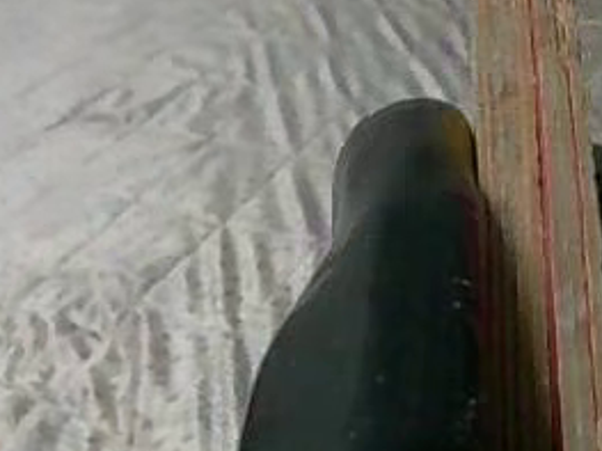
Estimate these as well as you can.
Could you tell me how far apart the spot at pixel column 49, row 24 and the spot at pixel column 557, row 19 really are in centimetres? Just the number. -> 118.1
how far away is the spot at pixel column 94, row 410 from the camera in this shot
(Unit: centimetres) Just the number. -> 65.1
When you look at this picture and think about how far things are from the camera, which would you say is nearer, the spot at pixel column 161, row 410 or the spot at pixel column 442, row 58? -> spot at pixel column 161, row 410
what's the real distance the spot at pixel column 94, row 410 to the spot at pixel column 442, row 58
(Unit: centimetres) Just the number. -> 45.9
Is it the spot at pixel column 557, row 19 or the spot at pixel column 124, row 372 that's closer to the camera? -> spot at pixel column 557, row 19
